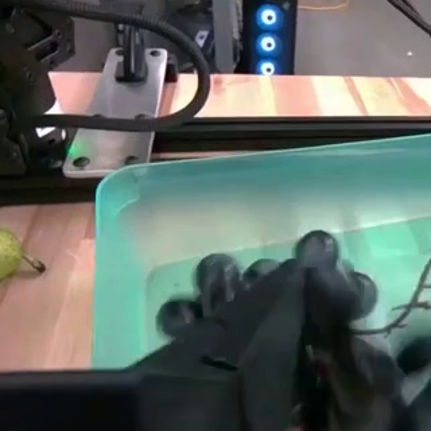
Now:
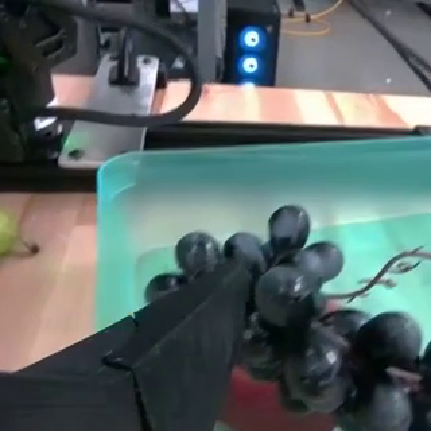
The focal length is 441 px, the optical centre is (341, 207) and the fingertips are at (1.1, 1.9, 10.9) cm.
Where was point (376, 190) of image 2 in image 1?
[404, 189]
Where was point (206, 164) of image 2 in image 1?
[217, 174]
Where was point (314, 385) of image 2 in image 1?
out of view
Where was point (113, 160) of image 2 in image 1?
[116, 174]
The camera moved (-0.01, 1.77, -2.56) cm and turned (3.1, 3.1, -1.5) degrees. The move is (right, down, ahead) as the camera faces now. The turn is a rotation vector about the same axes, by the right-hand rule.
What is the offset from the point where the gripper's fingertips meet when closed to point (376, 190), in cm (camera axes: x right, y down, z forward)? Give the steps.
Same point in image 1: (404, 189)
Lens distortion: small
Without the rotation = (404, 189) rotated by (-3.1, -3.1, 1.5) degrees = (380, 214)
Shift in y = 214 − 190 = 24 px
Pixels from centre = 214 − 207 = 7 px
Depth = (focal length × move down − pixels from centre × move ahead) / shift = (441 × 1.77 − 7 × (-2.56)) / 24 = (780.57 − (-17.92)) / 24 = 798.49 / 24 = 33.3 cm
Right of the camera = (x − centre x) × depth / focal length = (376 − 341) × 33.3 / 441 = 2.6 cm
Down from the camera = (y − centre y) × depth / focal length = (190 − 207) × 33.3 / 441 = -1.3 cm
Offset = (right, down, depth) − fingertips = (2.6, -1.3, 33.3) − (1.1, 1.9, 10.9) = (1.5, -3.2, 22.4) cm
Would closing now pinch that exact spot? no
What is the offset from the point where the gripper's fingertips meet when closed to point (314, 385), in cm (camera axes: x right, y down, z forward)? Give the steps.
Same point in image 1: out of view, so can't triangulate
Estimated depth ≈ 12.7 cm
Right of the camera = (x − centre x) × depth / focal length = (314 − 341) × 12.7 / 441 = -0.8 cm
Down from the camera = (y − centre y) × depth / focal length = (385 − 207) × 12.7 / 441 = 5.1 cm
Offset = (right, down, depth) − fingertips = (-0.8, 5.1, 12.7) − (1.1, 1.9, 10.9) = (-1.9, 3.2, 1.8) cm
Would closing now pinch that exact spot? no
